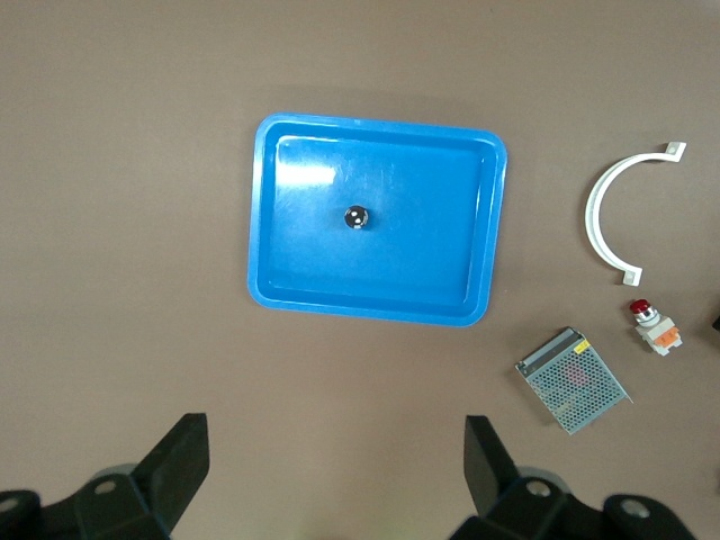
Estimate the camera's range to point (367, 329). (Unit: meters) Depth: 0.640 meters.
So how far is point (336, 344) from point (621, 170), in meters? About 0.459 meters, straight-line.
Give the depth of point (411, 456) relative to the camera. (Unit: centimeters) I'd say 66.8 centimeters.
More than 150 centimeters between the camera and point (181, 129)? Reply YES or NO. NO.
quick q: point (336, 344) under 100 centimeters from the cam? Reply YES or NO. YES.
